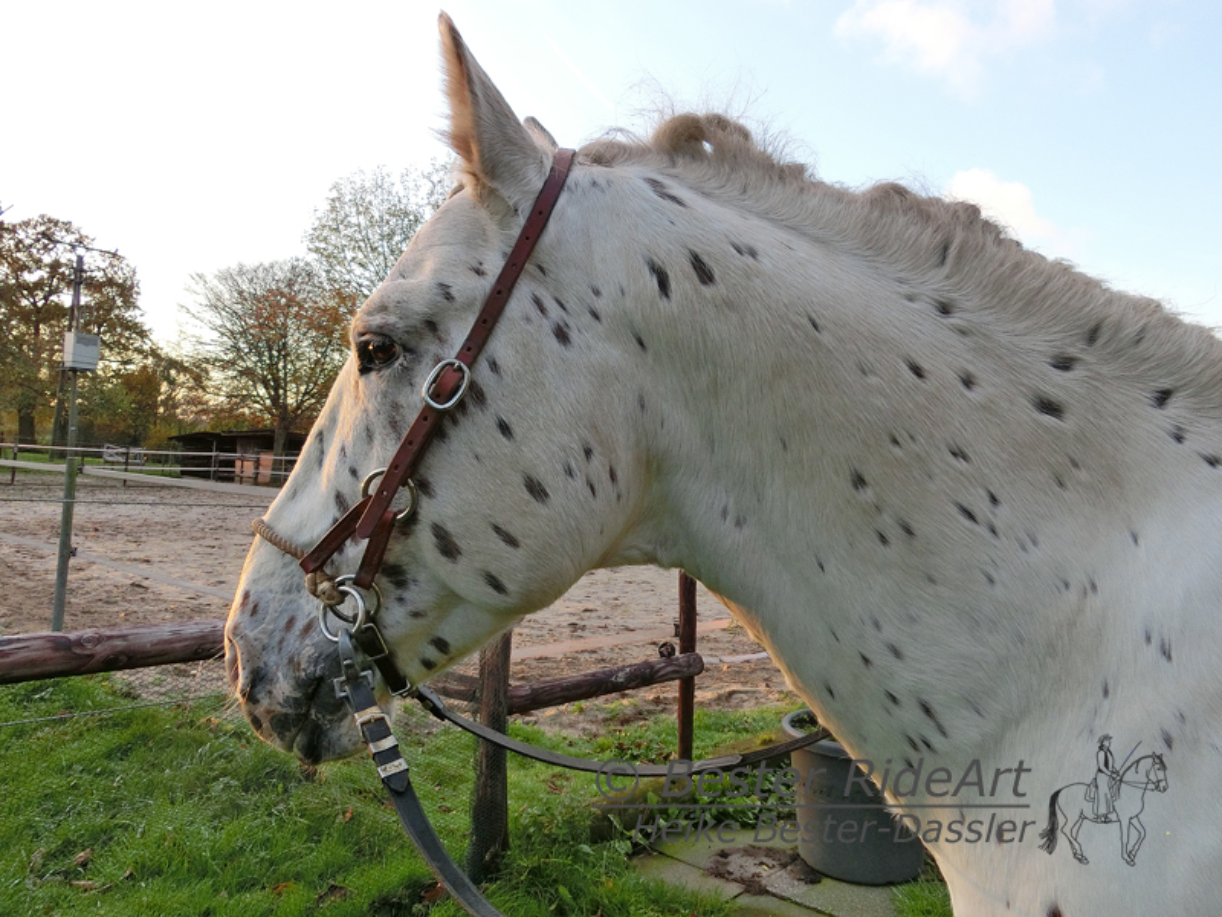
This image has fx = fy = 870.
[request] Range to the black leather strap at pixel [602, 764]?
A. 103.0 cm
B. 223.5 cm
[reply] A. 103.0 cm
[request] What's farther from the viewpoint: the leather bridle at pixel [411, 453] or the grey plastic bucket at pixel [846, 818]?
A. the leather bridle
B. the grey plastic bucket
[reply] B. the grey plastic bucket
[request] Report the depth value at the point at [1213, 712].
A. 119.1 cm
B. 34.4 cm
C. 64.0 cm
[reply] C. 64.0 cm
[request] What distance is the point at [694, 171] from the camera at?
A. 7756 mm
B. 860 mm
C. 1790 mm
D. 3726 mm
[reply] B. 860 mm
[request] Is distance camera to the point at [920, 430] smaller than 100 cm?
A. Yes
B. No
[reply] A. Yes
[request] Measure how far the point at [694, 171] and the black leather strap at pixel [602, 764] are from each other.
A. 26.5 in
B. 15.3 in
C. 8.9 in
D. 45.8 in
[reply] A. 26.5 in
